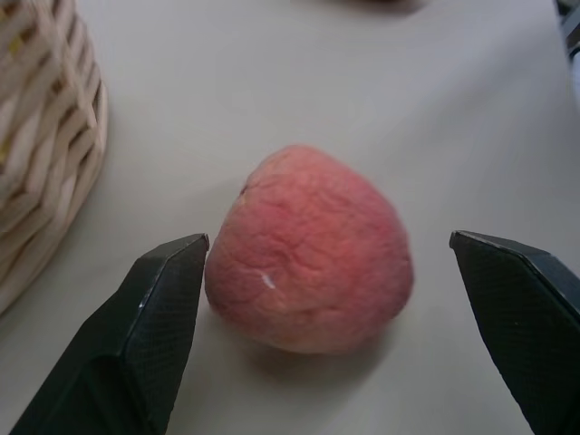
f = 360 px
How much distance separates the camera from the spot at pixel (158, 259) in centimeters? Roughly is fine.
7 cm
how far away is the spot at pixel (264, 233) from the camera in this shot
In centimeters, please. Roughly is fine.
9 cm
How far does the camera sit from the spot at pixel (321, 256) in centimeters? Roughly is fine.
8 cm
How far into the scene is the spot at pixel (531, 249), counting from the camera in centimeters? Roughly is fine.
8 cm
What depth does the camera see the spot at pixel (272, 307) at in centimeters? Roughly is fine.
8 cm
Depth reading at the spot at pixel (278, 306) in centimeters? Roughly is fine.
8 cm
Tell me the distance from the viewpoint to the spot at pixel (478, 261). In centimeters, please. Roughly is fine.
9 cm
